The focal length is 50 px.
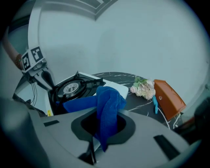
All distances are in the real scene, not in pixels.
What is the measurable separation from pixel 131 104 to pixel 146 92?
0.105m

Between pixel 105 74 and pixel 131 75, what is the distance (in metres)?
0.274

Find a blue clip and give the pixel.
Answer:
(156,105)

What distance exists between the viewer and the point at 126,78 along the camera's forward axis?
0.414 metres

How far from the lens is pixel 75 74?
11.32 inches

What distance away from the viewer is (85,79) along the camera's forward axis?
0.235m

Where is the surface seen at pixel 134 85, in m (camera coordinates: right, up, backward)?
(0.169, -0.018, -0.254)

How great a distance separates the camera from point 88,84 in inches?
7.99

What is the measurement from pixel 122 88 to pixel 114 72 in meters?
0.364

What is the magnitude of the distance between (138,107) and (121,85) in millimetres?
138

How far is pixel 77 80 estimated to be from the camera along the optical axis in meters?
0.235

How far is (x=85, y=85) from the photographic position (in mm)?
194

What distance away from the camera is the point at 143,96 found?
22.4cm

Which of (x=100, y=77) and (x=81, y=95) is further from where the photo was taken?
(x=100, y=77)

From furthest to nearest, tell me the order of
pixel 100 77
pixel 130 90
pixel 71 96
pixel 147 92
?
pixel 100 77 > pixel 130 90 > pixel 147 92 > pixel 71 96

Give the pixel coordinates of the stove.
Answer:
[71, 86]

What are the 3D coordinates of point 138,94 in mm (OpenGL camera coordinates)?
(183, -64, -236)

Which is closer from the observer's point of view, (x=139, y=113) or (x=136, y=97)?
(x=139, y=113)

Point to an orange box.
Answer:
(169, 98)

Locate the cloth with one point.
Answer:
(106, 101)

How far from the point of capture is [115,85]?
0.636 ft
